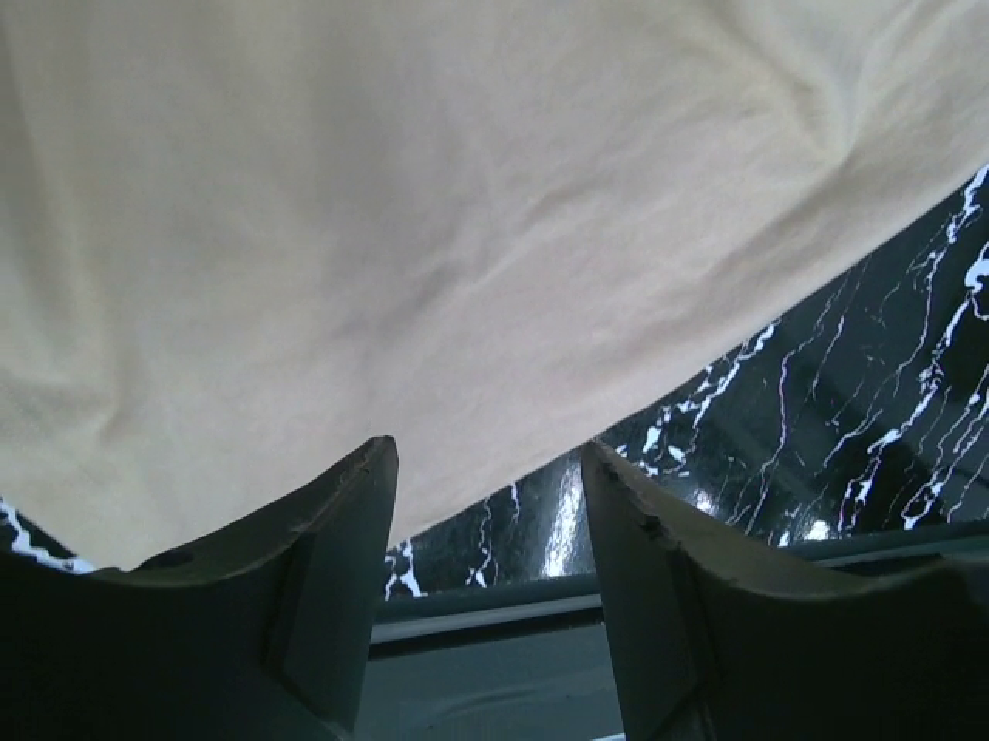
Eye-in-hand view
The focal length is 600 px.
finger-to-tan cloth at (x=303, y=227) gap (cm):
10.3
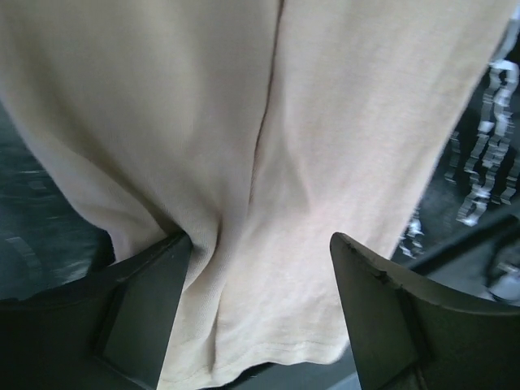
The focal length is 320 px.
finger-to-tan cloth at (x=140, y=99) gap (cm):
7.8
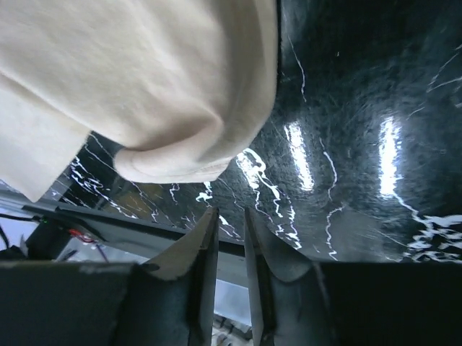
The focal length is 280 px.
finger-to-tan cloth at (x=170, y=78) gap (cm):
7.2
